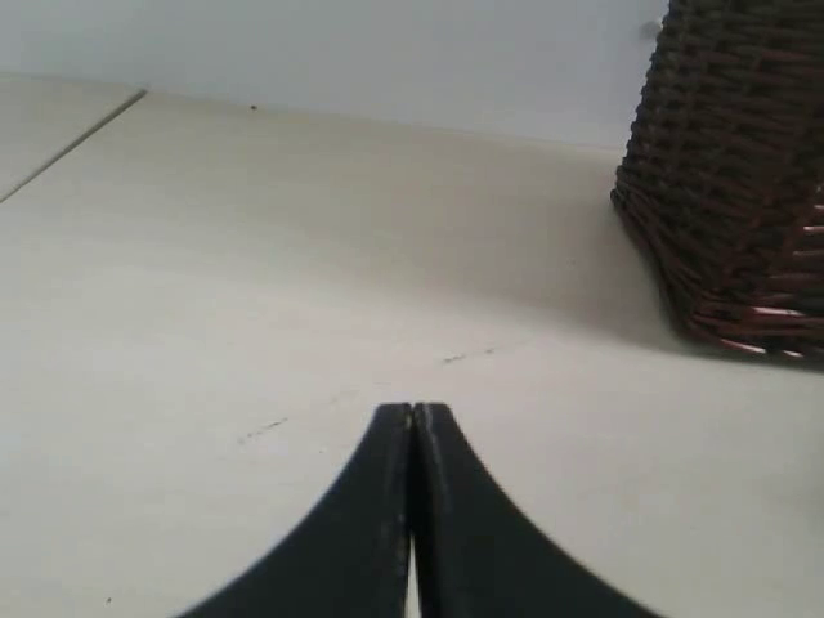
offset from gripper axis to the basket at (734, 168)	7.5 inches to the right / 0.0 inches up
the basket at (734, 168) depth from viewpoint	15.0 inches
